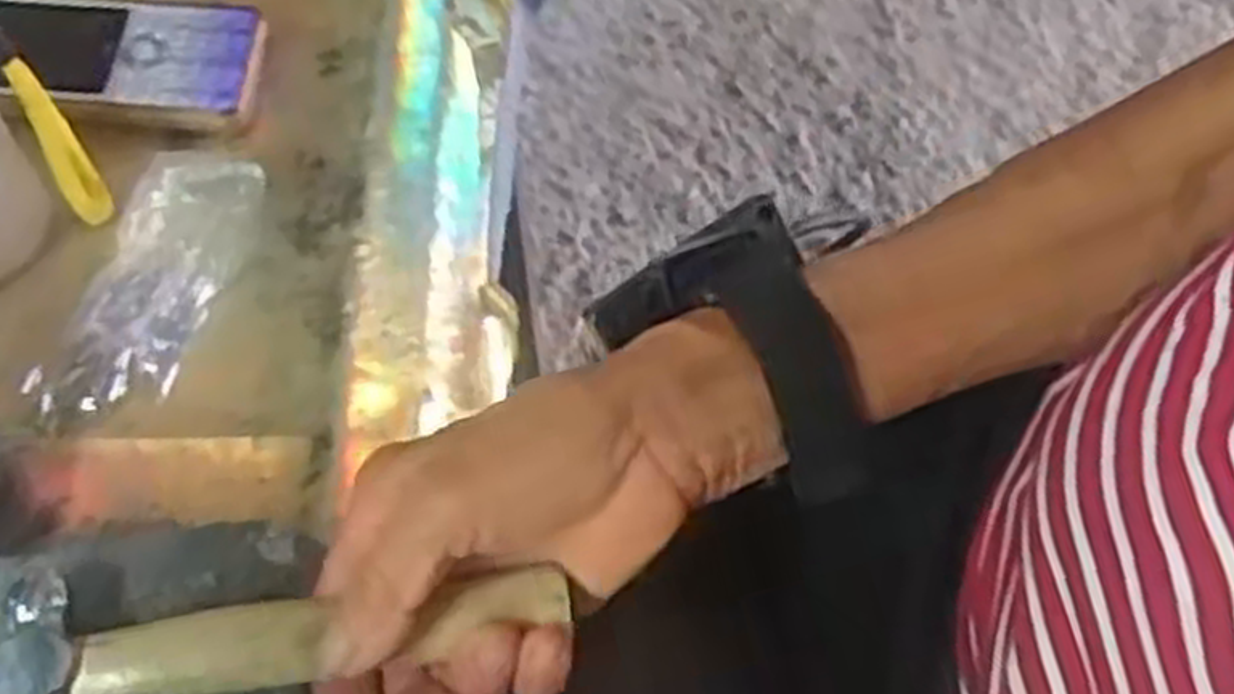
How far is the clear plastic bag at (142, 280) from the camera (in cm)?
44.3
